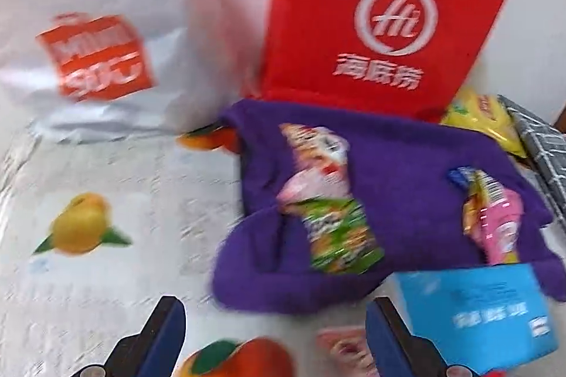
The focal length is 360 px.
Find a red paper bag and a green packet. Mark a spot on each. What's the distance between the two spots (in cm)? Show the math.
Red paper bag: pixel (387, 1), depth ~ 29.0 cm
Green packet: pixel (341, 239), depth ~ 27.1 cm
Gap in the image plane ~ 22.9 cm
Depth gap = 29.0 - 27.1 = 1.9 cm
Distance = sqrt(gap in the image plane**2 + depth gap**2) = sqrt(22.9**2 + 1.9**2) = 23.0 cm
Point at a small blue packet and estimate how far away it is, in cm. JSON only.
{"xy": [485, 318], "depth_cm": 21.8}
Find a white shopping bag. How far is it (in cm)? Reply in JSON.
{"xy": [97, 14], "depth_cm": 22.0}
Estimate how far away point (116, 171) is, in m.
0.321
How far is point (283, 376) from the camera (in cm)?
23.4
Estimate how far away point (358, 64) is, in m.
0.348
